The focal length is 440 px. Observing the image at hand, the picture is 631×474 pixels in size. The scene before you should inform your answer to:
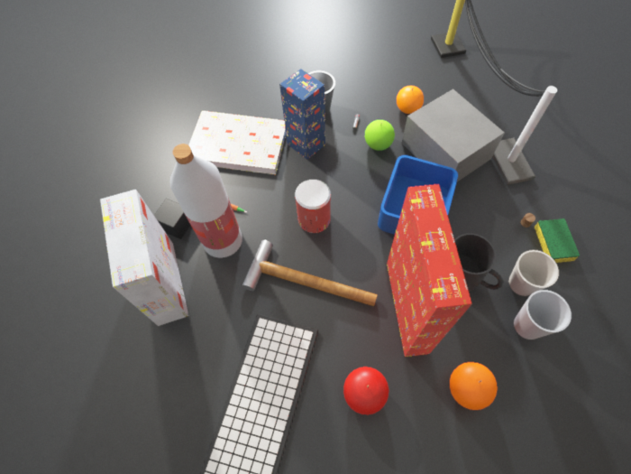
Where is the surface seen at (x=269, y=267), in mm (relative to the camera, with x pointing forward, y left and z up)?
(942, 96, -64)

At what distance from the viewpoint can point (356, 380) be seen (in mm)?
785

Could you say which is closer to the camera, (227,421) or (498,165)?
(227,421)

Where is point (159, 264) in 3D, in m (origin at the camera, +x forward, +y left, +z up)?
(0.805, 0.279, -0.050)

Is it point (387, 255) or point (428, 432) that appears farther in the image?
point (387, 255)

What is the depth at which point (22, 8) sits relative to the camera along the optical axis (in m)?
1.400

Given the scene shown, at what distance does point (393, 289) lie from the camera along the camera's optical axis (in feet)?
3.015

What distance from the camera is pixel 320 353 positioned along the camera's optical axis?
0.879 metres

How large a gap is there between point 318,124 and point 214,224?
358mm

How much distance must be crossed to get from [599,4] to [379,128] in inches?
36.34

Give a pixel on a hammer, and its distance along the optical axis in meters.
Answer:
[300, 278], 0.930 meters

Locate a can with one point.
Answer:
[313,205]

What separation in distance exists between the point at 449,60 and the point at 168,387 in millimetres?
1109

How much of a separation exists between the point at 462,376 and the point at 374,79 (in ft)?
2.703

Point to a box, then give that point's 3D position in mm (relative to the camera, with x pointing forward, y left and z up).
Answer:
(304, 113), at (962, 24, 267)

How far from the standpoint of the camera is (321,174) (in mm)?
1082

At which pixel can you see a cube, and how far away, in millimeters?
(172, 218), 968 millimeters

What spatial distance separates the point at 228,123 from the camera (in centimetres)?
113.5

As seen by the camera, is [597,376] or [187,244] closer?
[597,376]

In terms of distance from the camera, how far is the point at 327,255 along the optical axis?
98.0 cm

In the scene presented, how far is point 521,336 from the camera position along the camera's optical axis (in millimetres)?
883
